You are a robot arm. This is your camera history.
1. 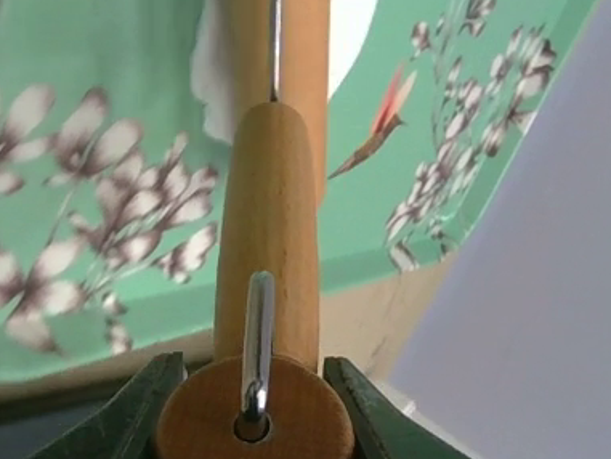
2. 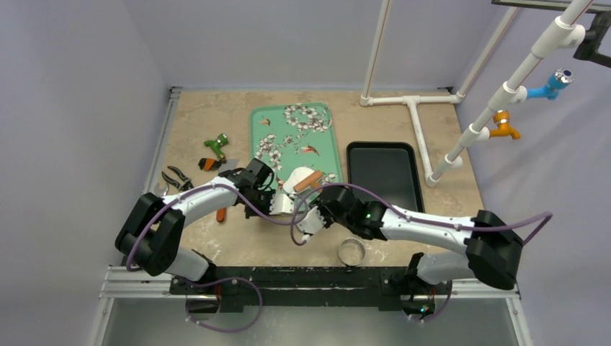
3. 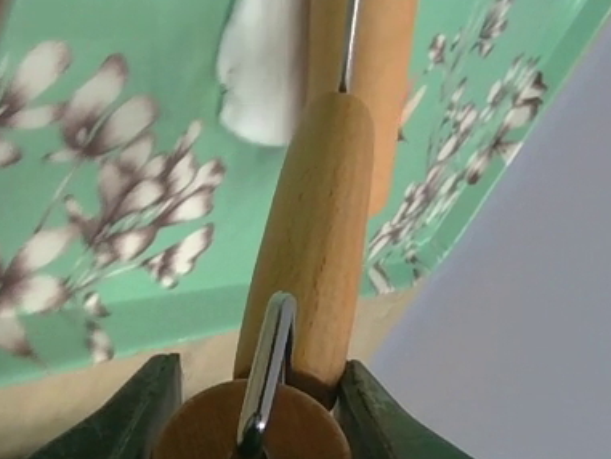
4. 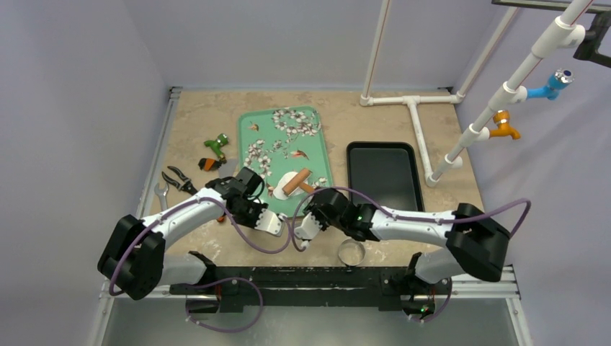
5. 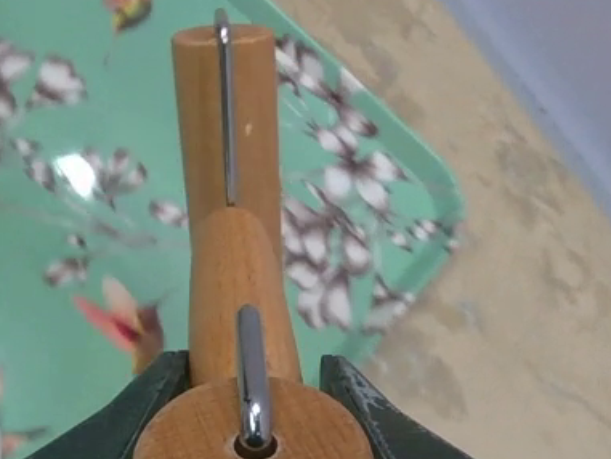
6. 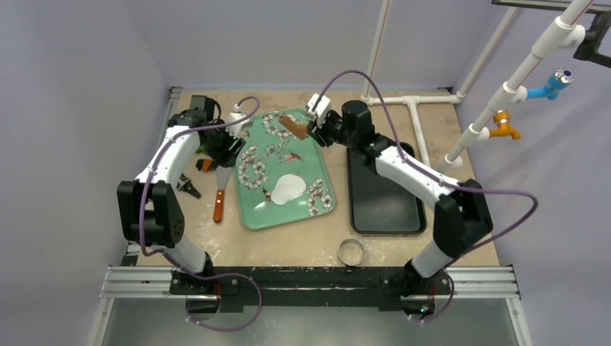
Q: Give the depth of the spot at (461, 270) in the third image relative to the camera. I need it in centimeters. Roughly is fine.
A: Its depth is about 65 cm.
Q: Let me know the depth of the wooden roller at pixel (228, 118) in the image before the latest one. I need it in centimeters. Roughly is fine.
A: It's 19 cm away.
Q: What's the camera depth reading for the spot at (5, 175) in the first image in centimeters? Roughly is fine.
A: Approximately 19 cm.
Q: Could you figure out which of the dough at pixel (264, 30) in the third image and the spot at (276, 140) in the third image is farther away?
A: The spot at (276, 140) in the third image.
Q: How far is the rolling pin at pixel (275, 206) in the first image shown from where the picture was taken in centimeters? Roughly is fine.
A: I'd say 17 cm.
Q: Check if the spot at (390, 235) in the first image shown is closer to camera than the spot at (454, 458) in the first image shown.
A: No
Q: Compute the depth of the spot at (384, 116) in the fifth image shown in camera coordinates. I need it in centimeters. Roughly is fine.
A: Roughly 46 cm.
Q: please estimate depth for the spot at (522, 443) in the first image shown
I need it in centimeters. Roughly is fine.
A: Roughly 63 cm from the viewpoint.
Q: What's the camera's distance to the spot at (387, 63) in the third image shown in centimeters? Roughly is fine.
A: The spot at (387, 63) in the third image shown sits about 21 cm away.
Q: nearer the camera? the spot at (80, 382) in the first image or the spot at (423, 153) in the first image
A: That would be the spot at (80, 382) in the first image.
